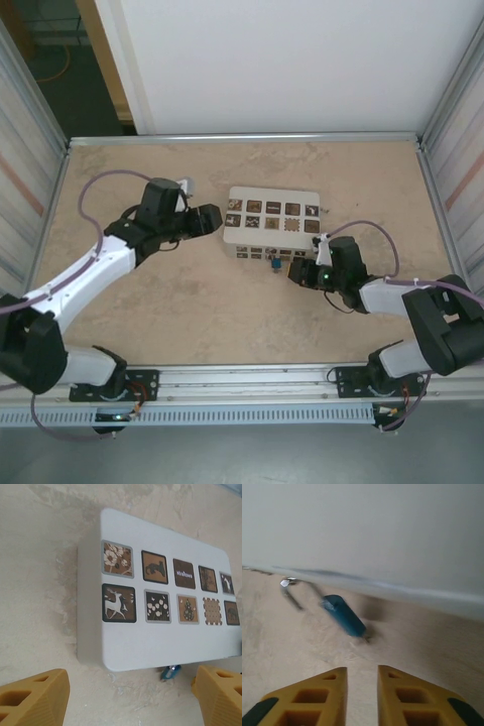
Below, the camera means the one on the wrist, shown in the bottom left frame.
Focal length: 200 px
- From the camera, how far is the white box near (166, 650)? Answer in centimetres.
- The depth is 22.1 cm.
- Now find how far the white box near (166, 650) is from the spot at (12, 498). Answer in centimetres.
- Around 26.9 cm, point to point.
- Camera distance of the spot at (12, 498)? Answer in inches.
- Around 10.0 in.
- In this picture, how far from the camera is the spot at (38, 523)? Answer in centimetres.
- Around 26.4 cm.
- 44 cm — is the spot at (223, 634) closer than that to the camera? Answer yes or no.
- Yes
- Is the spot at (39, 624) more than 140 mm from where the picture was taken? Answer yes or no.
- Yes
